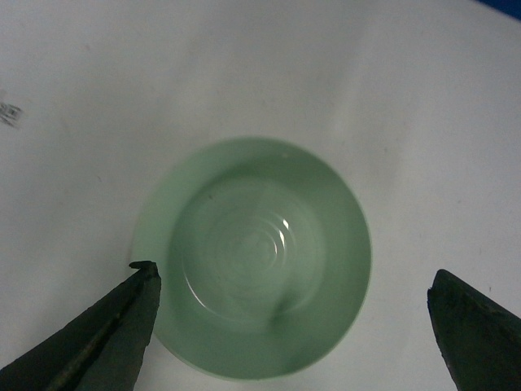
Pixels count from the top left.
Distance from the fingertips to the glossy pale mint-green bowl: 100 millimetres.
